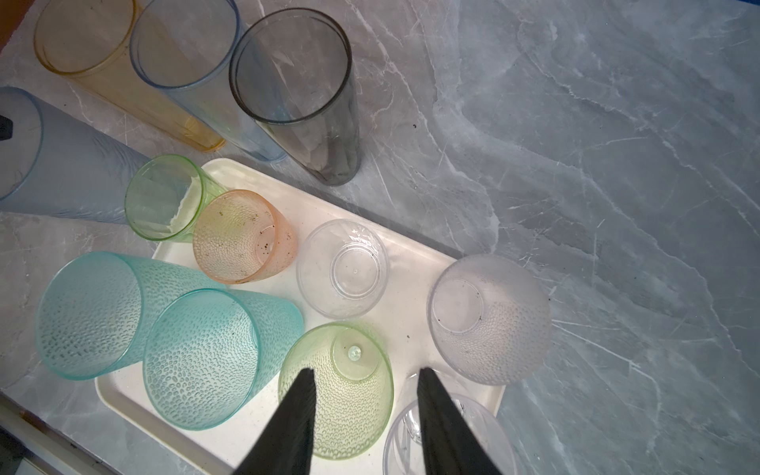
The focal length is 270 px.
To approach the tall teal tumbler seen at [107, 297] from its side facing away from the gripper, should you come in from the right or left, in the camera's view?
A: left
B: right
A
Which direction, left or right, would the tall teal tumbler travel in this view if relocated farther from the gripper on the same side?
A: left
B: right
A
